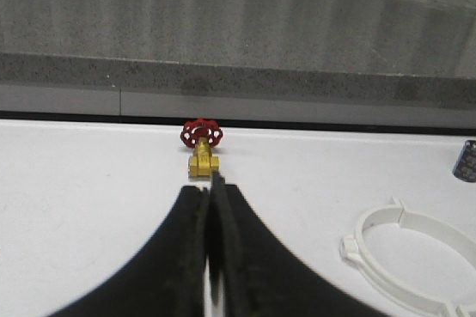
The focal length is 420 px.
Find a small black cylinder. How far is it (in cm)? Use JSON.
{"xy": [467, 169], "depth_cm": 52.0}
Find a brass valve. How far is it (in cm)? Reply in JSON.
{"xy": [202, 134], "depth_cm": 51.8}
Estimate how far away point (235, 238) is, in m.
0.087
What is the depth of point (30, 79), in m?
0.538
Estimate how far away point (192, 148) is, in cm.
53.7
